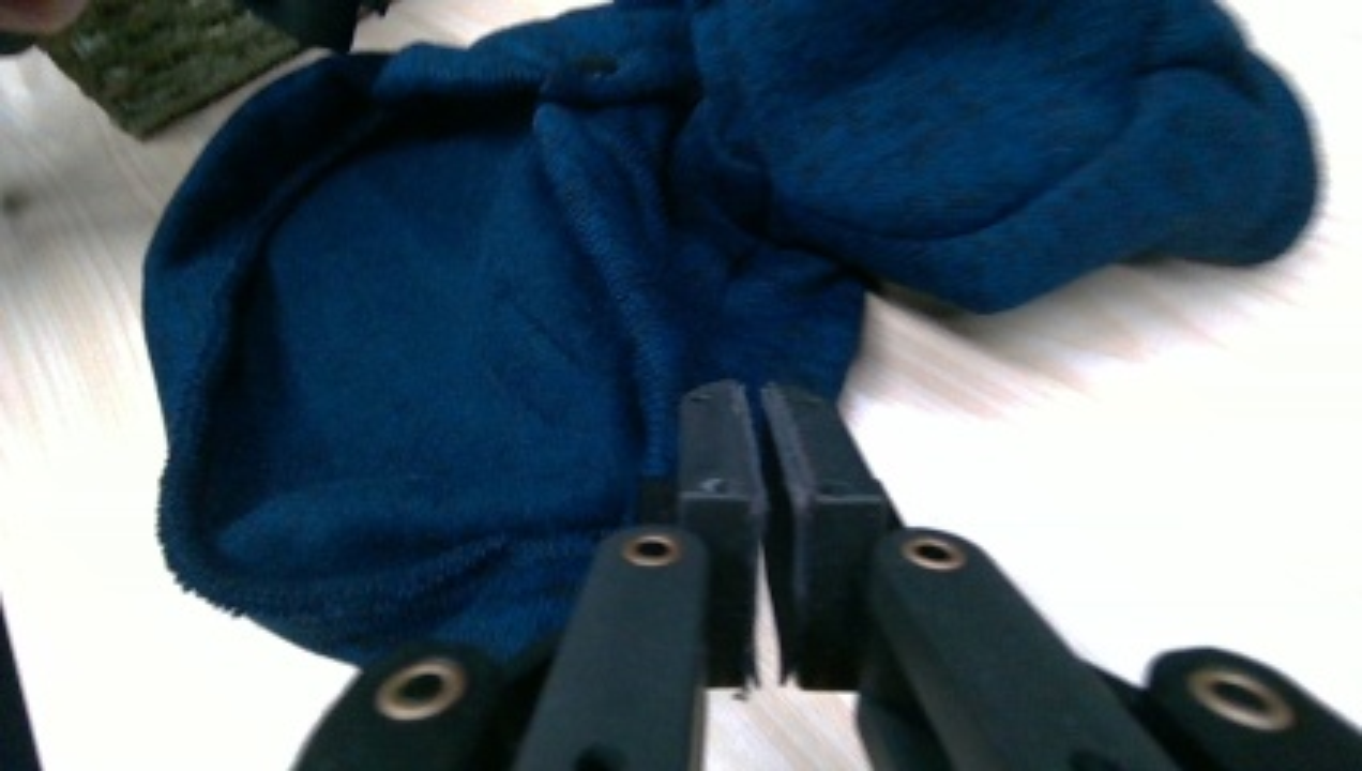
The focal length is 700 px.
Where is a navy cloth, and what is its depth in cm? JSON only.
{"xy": [521, 232], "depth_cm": 17.9}
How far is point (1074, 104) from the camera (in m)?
0.144
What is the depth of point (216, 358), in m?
0.185
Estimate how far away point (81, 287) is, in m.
0.250
